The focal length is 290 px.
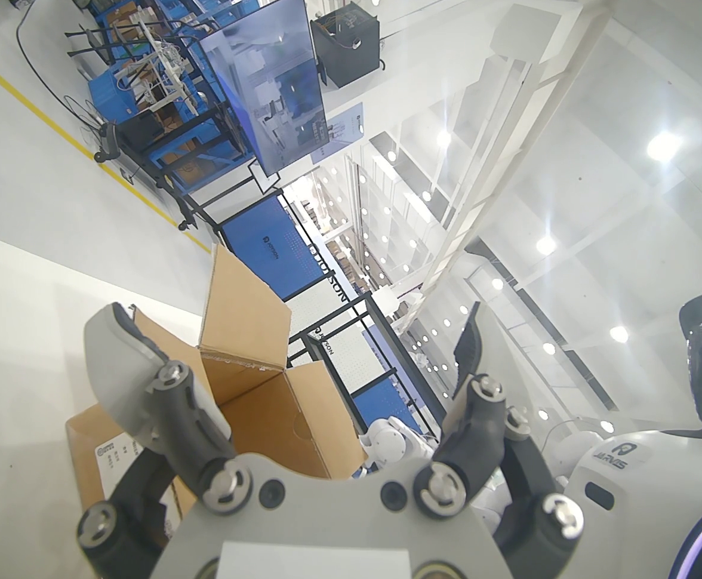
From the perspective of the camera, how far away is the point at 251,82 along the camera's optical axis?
7.257 ft

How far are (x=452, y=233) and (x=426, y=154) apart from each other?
157.9 cm

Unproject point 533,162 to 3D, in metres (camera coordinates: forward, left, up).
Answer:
(4.517, -2.852, 1.982)

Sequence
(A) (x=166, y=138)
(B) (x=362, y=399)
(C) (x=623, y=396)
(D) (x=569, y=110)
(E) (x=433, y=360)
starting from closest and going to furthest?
(A) (x=166, y=138)
(B) (x=362, y=399)
(D) (x=569, y=110)
(C) (x=623, y=396)
(E) (x=433, y=360)

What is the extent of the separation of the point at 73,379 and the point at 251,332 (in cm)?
20.7

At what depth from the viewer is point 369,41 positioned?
2.931 meters

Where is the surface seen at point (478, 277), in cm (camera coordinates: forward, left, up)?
(632.7, -276.3, 26.5)

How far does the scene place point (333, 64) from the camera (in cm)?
297.9

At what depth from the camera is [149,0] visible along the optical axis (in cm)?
293.1

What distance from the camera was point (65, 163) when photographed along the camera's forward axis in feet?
4.833

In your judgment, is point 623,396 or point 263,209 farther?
point 623,396

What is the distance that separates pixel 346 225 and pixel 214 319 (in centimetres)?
627.0

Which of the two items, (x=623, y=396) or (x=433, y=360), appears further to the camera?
(x=433, y=360)

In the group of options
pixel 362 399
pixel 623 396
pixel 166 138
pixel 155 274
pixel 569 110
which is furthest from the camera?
pixel 623 396

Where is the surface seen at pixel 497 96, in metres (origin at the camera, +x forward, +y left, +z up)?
(4.091, -2.103, 2.757)

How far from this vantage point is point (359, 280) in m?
6.464

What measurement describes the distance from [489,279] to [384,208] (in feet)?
9.003

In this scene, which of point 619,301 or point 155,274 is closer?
point 155,274

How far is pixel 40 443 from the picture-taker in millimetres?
220

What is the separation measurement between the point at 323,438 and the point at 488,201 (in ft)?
19.006

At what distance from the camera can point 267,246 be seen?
3748 mm

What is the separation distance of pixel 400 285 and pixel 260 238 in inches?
147.62

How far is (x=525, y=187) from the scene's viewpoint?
4.809 m
